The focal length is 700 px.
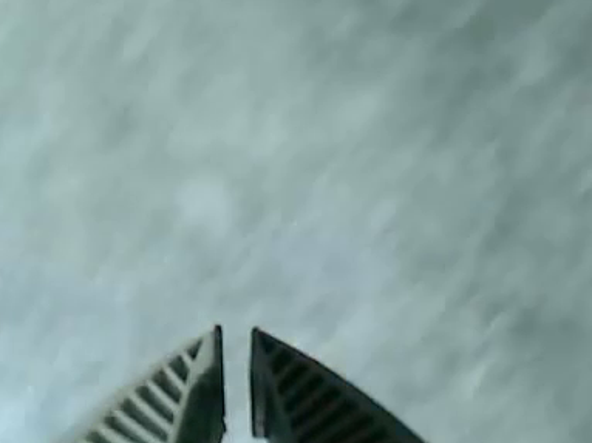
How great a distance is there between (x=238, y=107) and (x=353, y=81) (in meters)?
0.031

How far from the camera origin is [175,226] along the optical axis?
195 millimetres

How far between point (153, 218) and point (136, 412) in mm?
101

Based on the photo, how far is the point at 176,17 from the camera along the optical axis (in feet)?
0.594

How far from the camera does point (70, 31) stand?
185 millimetres

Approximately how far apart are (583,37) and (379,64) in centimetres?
5.1

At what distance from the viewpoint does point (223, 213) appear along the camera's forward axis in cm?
19.4

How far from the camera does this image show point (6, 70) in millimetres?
189

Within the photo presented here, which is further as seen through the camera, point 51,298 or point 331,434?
point 51,298

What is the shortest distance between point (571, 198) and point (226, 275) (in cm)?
9.7

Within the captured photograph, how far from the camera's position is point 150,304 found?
0.203 meters

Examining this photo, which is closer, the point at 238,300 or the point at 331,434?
the point at 331,434

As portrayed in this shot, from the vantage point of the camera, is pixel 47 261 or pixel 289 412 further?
pixel 47 261

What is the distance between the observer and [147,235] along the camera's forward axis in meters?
0.197

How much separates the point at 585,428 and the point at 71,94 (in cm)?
17.9

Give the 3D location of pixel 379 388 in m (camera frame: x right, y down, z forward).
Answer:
(0.025, 0.050, 0.211)

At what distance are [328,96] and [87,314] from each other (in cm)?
9.4

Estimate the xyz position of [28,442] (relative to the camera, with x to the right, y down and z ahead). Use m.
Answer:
(-0.086, 0.071, 0.222)

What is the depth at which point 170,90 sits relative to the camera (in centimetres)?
18.6

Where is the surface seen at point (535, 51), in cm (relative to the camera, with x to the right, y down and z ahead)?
(6.1, -4.3, 18.4)

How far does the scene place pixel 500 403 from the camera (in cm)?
21.0
